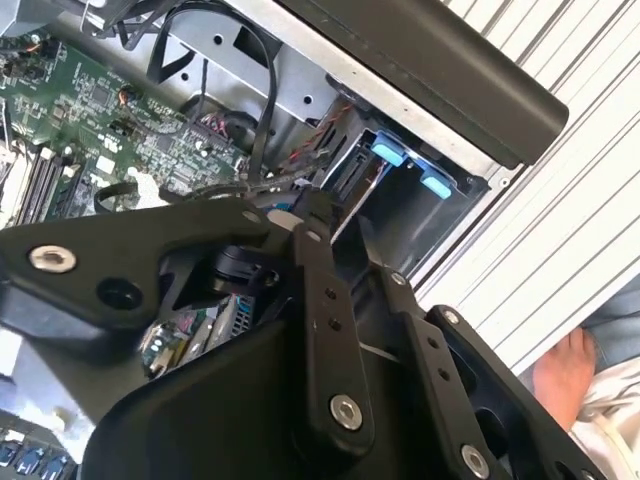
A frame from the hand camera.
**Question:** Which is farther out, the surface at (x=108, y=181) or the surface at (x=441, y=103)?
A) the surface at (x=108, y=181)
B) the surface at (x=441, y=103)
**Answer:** A)

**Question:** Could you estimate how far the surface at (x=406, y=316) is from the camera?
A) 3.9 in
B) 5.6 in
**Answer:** A)

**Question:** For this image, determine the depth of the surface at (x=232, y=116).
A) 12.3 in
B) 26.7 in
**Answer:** A)

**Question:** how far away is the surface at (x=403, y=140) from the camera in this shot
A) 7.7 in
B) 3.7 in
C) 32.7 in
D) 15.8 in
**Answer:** A)

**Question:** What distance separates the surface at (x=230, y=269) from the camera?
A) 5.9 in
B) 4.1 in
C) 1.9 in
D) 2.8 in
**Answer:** B)

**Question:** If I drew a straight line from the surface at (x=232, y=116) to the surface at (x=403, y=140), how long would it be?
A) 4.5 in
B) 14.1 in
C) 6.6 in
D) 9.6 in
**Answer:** C)

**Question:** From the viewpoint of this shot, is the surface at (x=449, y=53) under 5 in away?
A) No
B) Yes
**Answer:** A)

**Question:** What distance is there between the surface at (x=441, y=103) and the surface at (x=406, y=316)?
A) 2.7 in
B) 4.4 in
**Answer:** B)

